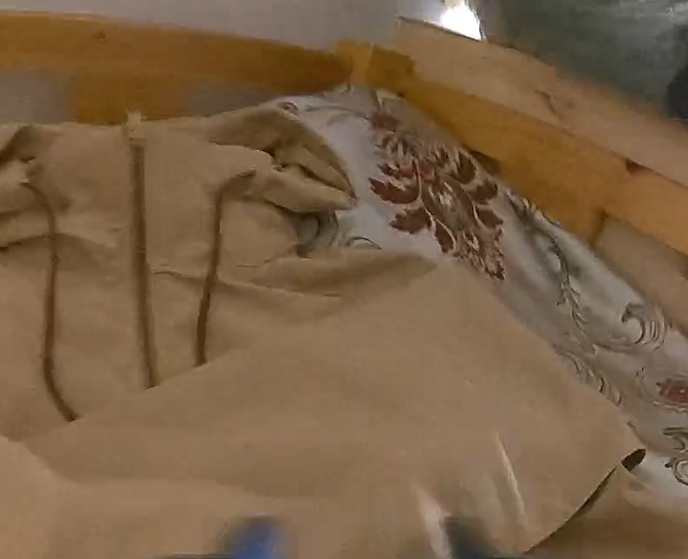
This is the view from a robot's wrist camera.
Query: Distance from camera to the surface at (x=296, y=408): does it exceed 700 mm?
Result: No.
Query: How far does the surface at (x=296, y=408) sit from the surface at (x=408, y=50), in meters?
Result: The surface at (x=408, y=50) and the surface at (x=296, y=408) sit about 0.560 m from each other.
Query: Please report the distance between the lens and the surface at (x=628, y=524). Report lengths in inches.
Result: The surface at (x=628, y=524) lies at roughly 12.6 in from the camera.
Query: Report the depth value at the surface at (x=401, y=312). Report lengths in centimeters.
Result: The surface at (x=401, y=312) has a depth from the camera of 45.6 cm.
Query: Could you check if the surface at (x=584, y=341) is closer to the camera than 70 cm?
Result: Yes.
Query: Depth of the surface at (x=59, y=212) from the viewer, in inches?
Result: In camera coordinates, the surface at (x=59, y=212) has a depth of 15.6 in.
